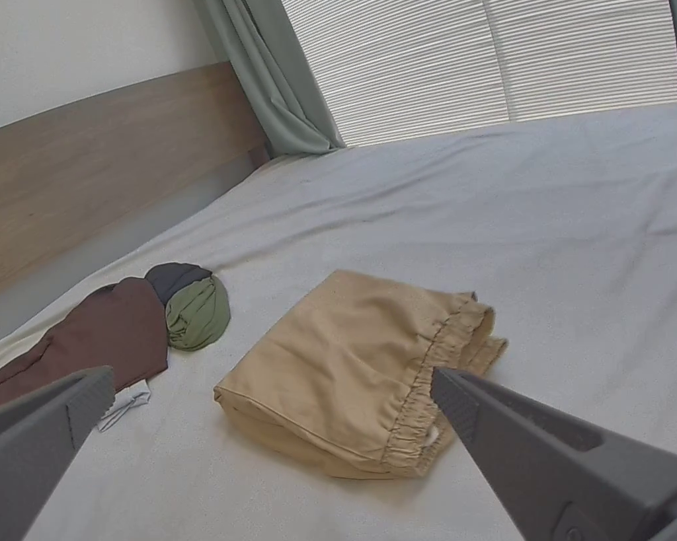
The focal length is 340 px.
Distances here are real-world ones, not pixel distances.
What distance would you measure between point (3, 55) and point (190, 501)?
115.8cm

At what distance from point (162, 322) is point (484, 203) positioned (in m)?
0.591

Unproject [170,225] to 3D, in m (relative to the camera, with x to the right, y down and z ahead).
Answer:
(-0.564, -0.139, 1.057)

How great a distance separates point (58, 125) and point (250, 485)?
1.012m

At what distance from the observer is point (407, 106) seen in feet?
3.870

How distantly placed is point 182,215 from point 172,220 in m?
0.044

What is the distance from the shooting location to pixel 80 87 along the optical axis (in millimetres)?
759

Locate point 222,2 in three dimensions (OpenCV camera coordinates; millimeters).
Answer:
(-413, -1018, 1000)

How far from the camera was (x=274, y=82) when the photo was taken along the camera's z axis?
45.75 inches

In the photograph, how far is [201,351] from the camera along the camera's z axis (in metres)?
0.476

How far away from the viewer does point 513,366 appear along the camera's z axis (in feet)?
1.075

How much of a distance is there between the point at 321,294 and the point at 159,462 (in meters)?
0.278

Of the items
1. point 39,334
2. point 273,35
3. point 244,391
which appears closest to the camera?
point 244,391

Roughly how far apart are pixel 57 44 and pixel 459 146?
126.7 cm

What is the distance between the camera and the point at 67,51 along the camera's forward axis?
0.699 meters

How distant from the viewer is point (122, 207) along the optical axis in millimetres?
900

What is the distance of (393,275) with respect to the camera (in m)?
0.508

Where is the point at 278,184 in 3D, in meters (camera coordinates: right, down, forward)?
(-0.190, -0.271, 1.054)

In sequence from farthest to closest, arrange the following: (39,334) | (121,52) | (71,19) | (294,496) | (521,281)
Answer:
(121,52) > (71,19) > (39,334) > (521,281) > (294,496)

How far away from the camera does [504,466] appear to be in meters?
0.072

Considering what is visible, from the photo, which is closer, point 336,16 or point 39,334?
point 39,334

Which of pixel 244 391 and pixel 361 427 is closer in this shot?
pixel 361 427
